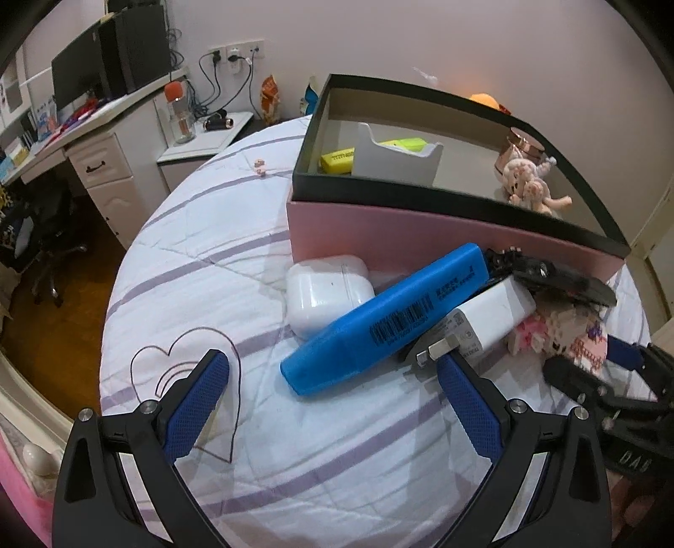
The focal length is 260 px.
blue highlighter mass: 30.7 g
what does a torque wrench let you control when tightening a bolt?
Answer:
how much torque is applied
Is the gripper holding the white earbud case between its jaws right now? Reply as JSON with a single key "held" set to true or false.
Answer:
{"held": false}
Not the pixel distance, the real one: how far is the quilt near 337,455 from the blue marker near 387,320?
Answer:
62 millimeters
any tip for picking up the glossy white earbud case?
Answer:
Grip the sides gently, it's smooth and could slip
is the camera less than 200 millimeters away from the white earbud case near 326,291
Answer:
yes
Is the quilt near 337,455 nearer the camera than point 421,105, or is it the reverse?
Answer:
the quilt near 337,455
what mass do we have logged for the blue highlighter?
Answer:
The blue highlighter's logged mass is 30.7 g.
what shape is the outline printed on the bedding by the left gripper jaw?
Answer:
a heart
